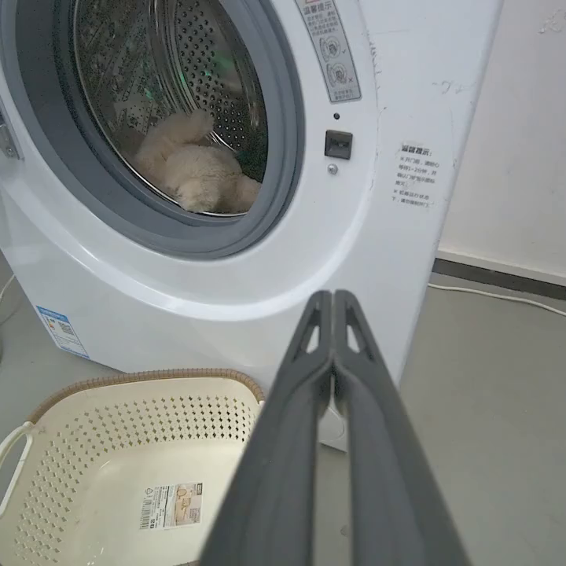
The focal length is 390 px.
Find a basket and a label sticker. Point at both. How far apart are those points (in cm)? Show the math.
Basket: pixel (134, 437), depth ≈ 61.7 cm
Label sticker: pixel (173, 501), depth ≈ 57.9 cm
Difference in the image plane ≈ 11.5 cm
Depth difference = 61.7 - 57.9 = 3.8 cm
Distance = sqrt(difference in the image plane^2 + depth difference^2) = sqrt(11.5^2 + 3.8^2) = 12.1 cm
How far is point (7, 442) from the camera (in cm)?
44.7
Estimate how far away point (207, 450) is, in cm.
64.0
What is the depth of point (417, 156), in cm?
30.5
